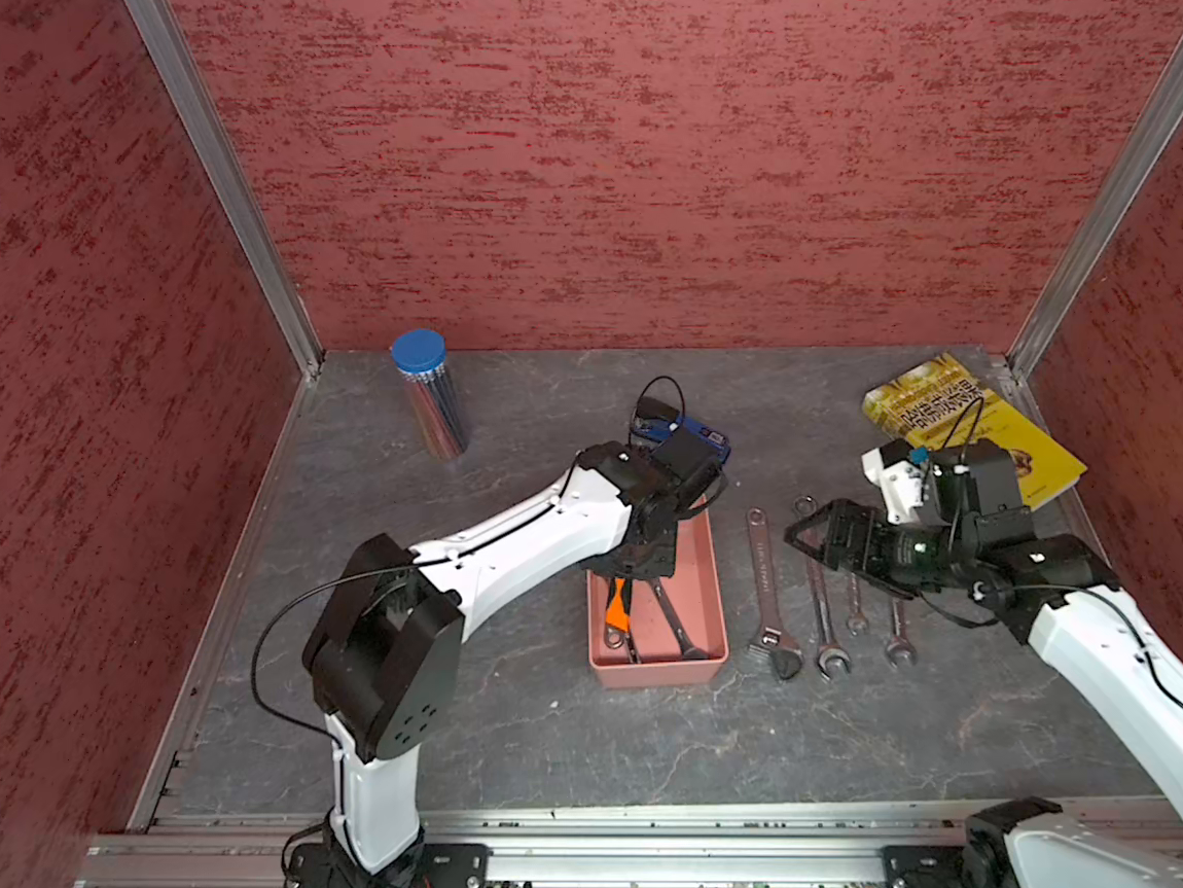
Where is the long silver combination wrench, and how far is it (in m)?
(773, 632), 0.927 m
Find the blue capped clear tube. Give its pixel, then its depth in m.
(419, 355), 0.954 m
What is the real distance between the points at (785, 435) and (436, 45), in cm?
70.8
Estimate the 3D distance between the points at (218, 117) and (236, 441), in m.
0.430
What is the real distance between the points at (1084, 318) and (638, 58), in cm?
76.3
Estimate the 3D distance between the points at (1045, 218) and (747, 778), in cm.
86.8
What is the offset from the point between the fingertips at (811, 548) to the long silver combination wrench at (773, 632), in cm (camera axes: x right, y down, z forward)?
-1.7, 12.5, 12.9
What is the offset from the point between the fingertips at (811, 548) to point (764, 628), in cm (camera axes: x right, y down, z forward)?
-2.6, 12.1, 13.2
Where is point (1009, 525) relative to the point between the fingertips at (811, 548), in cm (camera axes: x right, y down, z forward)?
12.1, -5.0, -18.2
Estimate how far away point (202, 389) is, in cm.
96.7
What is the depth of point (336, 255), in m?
1.122
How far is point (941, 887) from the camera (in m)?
0.749
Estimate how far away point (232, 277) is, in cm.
104.2
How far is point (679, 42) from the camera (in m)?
0.871
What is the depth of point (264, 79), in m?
0.914
